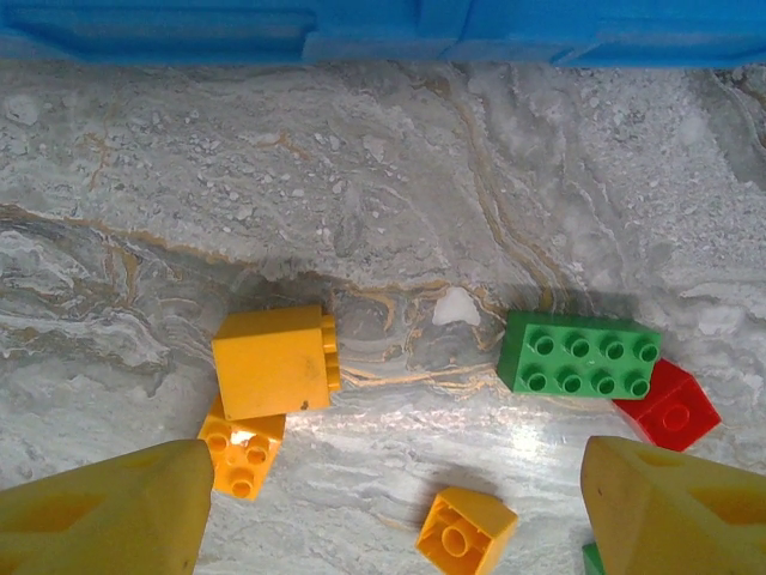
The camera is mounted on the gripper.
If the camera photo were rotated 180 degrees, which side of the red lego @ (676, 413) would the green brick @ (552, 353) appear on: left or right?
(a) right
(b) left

a

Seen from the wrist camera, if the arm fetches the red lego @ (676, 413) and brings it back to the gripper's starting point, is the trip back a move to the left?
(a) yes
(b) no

a

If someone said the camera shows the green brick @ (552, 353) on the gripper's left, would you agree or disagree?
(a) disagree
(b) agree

a

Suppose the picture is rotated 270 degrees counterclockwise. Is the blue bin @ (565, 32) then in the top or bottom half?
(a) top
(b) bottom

b

